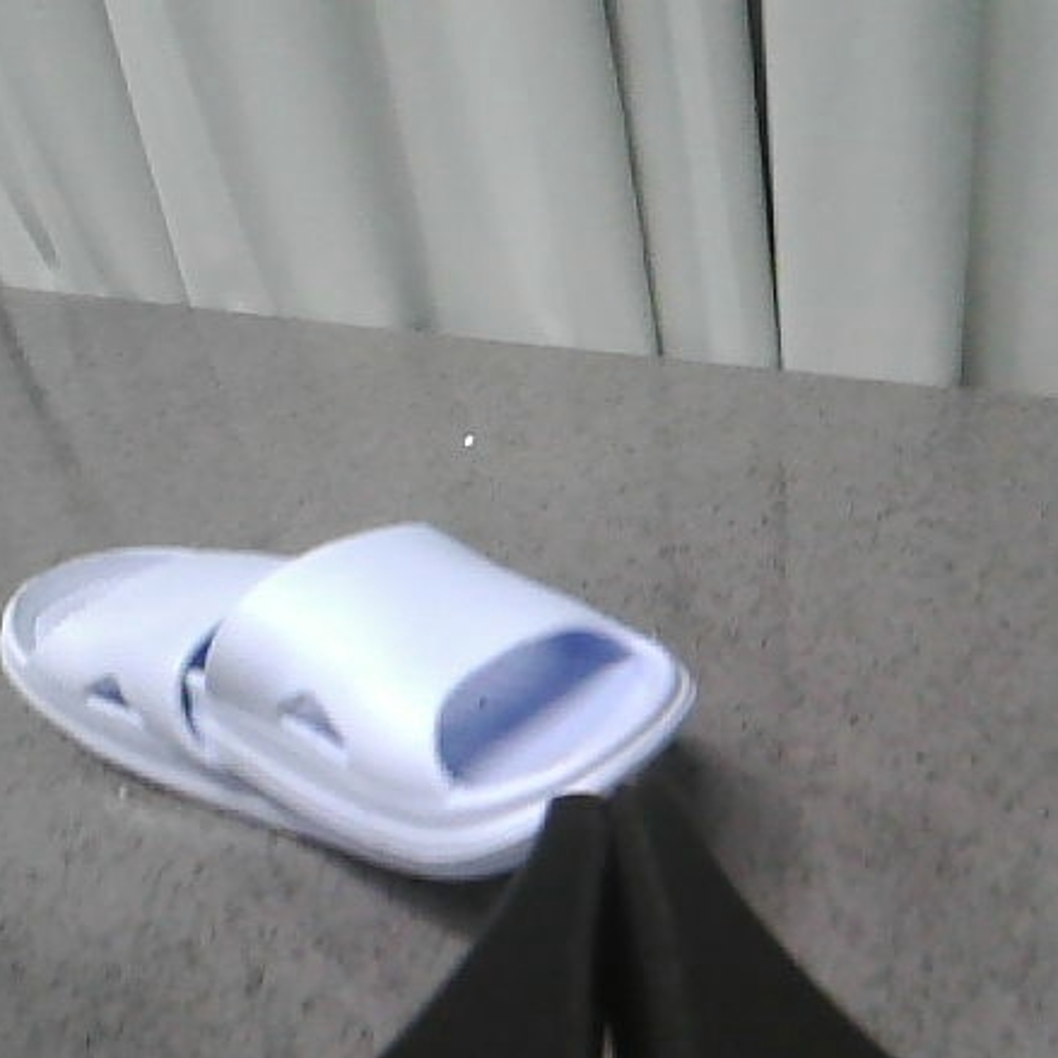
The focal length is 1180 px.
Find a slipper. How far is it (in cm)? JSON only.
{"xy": [381, 697], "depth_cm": 30.0}
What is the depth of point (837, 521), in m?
0.51
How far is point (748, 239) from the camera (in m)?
0.61
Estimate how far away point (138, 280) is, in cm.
85.0
